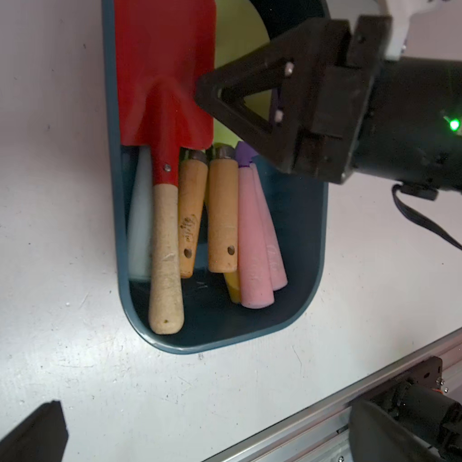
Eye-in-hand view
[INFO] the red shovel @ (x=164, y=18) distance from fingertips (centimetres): 20.7
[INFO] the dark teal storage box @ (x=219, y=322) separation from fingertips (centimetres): 13.2
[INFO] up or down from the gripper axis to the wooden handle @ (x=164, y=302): down
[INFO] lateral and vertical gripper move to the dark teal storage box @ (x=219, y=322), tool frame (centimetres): 1.1 right; 6.0 down
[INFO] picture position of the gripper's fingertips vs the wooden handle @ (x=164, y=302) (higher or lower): lower
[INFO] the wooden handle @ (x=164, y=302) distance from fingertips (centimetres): 9.7
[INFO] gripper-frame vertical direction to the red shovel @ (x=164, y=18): up
